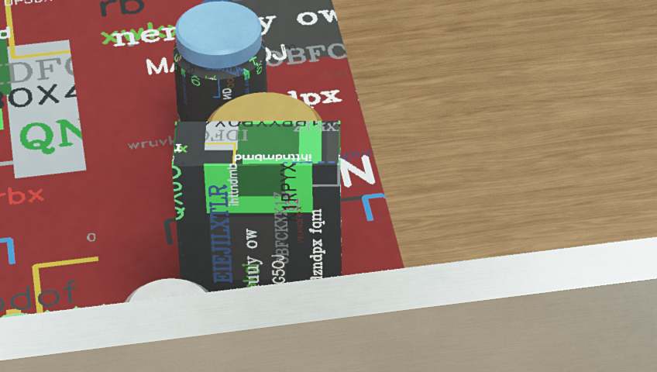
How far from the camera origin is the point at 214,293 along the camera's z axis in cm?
81.5

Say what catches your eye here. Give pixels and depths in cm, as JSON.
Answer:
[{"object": "box", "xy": [257, 201], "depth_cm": 137.3}]

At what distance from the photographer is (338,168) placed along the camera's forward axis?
135.5 cm

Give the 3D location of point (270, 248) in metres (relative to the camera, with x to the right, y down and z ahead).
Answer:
(-0.034, 0.037, 1.397)

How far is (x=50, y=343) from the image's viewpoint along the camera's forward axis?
2.617ft

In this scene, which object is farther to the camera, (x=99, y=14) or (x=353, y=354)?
(x=99, y=14)

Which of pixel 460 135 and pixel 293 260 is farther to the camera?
pixel 460 135

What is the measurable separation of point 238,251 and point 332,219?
6.1cm

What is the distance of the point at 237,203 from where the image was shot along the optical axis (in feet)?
4.506

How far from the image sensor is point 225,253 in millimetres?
1400

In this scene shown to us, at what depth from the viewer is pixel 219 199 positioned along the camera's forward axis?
4.500ft

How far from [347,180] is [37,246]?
8.28 inches

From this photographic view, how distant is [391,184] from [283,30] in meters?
1.192

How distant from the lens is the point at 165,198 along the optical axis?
1.579 metres

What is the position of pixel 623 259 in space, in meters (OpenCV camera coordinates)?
(0.102, 0.025, 0.825)

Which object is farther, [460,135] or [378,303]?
[460,135]

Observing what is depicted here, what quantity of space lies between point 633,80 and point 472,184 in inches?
11.34

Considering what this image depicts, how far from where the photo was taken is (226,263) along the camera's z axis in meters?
1.405
